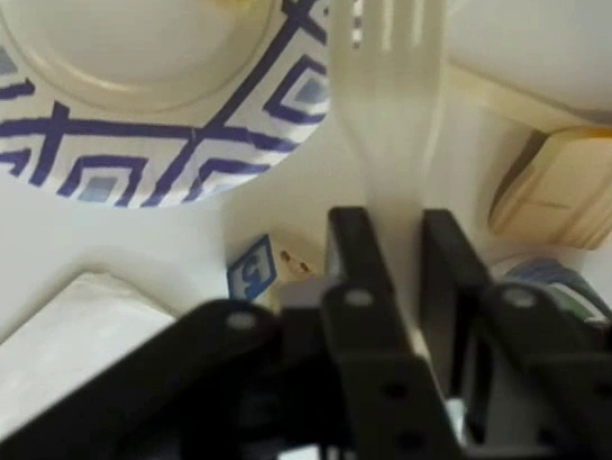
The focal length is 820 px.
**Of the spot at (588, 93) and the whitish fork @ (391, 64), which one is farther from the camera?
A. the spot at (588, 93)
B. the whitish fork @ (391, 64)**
A

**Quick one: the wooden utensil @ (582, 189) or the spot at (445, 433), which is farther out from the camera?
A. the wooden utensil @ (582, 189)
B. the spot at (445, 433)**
A

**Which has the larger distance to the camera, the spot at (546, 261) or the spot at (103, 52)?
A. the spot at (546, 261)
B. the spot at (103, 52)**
A

